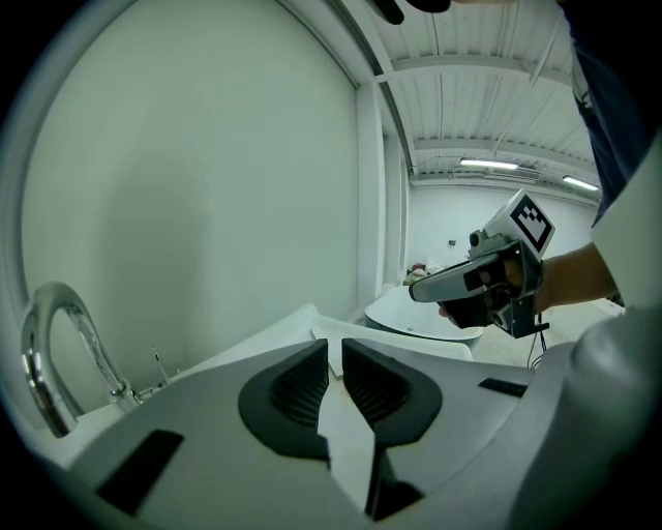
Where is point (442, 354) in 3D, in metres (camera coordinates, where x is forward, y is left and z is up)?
(0.315, -0.276, -0.227)

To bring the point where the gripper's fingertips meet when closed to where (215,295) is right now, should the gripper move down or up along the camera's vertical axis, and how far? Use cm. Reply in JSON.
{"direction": "down", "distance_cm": 3.2}

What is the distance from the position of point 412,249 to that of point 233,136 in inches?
170.00

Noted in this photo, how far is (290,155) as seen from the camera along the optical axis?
543 millimetres

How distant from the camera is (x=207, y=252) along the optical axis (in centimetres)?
34.2

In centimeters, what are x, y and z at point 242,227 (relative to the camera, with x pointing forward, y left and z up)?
(42.5, 27.0, 11.3)

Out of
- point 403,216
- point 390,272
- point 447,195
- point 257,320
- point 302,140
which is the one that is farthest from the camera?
point 447,195

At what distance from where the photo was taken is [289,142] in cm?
52.3

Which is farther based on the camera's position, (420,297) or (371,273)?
(371,273)

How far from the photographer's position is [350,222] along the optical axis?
107.2 cm

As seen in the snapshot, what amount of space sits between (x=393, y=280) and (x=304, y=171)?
6.196 ft

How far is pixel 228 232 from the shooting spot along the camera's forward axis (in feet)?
1.27

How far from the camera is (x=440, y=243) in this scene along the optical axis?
11.696 ft

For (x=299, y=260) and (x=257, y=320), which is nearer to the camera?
(x=257, y=320)

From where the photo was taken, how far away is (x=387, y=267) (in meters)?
2.10

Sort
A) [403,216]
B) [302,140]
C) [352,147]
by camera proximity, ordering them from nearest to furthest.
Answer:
[302,140]
[352,147]
[403,216]

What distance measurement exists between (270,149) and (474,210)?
464.5 cm

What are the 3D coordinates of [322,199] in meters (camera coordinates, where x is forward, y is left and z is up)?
(0.768, 0.054, 0.338)

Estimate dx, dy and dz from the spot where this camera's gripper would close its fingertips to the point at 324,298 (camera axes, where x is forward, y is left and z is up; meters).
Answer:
(0.759, 0.055, -0.138)

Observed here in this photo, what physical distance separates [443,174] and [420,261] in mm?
2330

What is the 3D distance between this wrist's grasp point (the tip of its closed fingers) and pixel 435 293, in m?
0.12

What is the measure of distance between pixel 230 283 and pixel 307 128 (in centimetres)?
74.3

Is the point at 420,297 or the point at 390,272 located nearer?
the point at 420,297

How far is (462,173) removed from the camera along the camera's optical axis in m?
2.79

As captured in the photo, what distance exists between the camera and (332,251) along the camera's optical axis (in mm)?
901

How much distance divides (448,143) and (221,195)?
3.46 meters

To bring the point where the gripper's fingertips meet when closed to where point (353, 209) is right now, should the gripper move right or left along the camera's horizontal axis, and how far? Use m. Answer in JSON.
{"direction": "right", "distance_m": 0.142}
